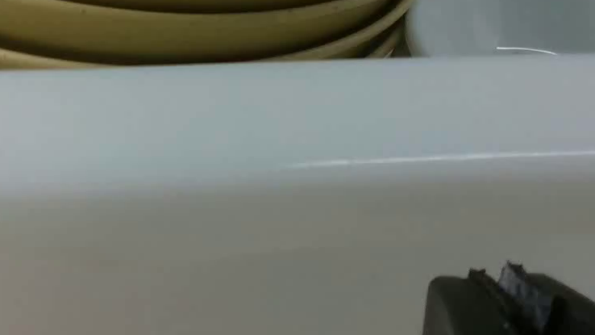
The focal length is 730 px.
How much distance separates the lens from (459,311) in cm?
10.5

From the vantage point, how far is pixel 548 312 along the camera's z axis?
4.16 inches

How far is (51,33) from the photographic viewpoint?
188 millimetres

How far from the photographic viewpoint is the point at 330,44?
21.7cm

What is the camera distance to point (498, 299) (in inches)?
4.33

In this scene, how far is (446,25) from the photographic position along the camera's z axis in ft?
0.91

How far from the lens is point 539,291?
112 mm

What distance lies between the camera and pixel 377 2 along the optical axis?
0.22 meters

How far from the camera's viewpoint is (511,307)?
0.11 meters
